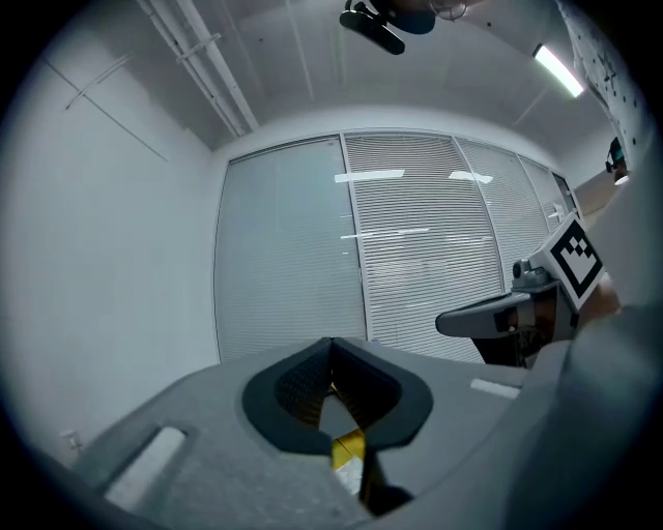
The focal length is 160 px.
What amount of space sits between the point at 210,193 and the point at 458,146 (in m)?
2.39

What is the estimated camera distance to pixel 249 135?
127.5 cm

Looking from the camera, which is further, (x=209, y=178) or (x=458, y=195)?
(x=209, y=178)

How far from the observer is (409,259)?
95.5 centimetres

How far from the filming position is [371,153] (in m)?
1.12

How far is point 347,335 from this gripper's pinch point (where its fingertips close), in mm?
882

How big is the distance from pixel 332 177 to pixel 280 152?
0.58 m

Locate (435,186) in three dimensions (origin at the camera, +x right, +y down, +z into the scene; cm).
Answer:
(81.6, -59.9, 102.7)

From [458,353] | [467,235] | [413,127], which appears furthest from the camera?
[413,127]

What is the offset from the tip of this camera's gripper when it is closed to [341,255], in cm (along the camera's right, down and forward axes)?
(5.2, -10.2, 87.9)

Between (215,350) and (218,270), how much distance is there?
0.60 meters

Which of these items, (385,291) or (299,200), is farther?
(299,200)

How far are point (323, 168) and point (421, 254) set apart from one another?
967 millimetres

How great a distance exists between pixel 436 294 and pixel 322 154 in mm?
1371

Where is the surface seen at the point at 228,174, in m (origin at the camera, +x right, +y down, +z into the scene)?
(-0.977, -0.838, 1.203)

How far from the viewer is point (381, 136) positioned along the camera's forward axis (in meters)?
1.15

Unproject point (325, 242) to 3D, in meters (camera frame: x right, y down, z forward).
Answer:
(-0.039, -0.131, 1.011)

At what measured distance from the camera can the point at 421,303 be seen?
0.90 meters

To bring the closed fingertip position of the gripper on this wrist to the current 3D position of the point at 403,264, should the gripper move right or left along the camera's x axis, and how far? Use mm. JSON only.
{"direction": "right", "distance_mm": 453}

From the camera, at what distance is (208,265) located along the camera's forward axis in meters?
1.02

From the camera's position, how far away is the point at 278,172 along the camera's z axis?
3.770 ft

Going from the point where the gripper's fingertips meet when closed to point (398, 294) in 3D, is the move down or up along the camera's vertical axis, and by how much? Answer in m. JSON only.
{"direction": "down", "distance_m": 0.146}

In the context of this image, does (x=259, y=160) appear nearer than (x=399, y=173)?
No

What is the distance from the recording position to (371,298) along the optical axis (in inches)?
36.69

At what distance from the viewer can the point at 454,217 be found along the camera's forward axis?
0.97 metres

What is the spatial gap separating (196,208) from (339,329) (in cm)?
154.2

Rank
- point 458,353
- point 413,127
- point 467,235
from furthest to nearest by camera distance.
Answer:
point 413,127 → point 467,235 → point 458,353
